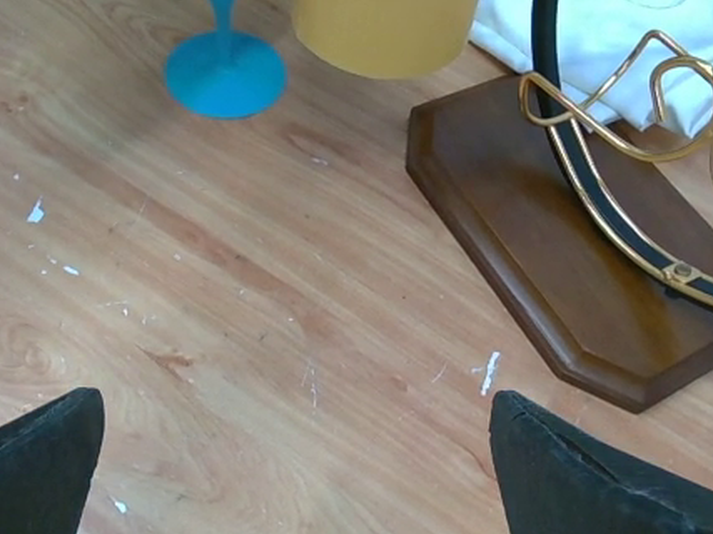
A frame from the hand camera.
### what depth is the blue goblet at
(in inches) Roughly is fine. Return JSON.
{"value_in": 16}

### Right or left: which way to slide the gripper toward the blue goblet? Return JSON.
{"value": "left"}

